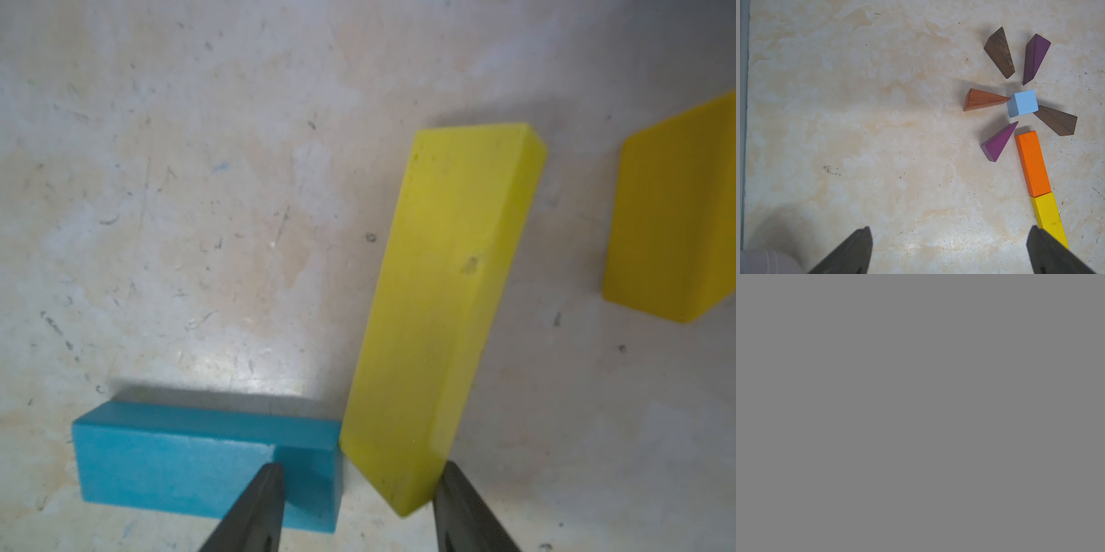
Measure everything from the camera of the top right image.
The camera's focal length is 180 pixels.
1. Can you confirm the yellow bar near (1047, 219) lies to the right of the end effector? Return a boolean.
true
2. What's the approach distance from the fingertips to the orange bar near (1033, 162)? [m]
0.152 meters
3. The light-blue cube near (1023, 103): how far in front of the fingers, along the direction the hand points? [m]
0.176 meters
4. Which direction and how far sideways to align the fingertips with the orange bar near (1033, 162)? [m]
right by 0.130 meters
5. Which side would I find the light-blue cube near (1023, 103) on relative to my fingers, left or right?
right
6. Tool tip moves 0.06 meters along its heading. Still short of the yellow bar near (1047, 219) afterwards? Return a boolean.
true
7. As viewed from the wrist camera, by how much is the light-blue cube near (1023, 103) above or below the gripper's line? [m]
up by 0.014 meters
